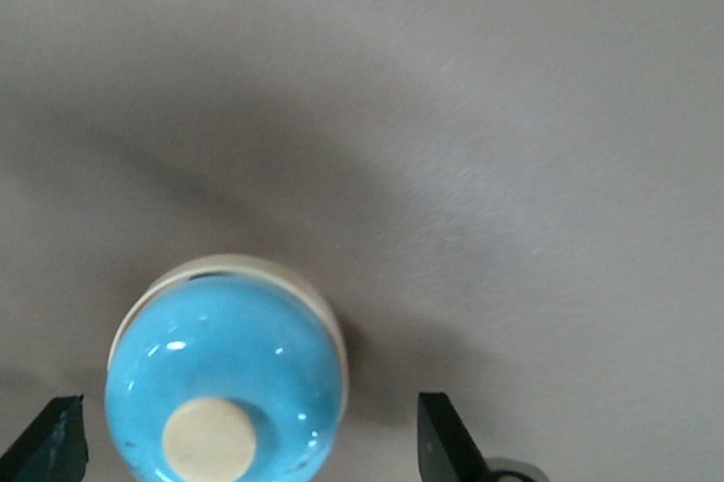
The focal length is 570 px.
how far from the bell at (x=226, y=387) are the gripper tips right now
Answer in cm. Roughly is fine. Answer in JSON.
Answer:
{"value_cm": 4}
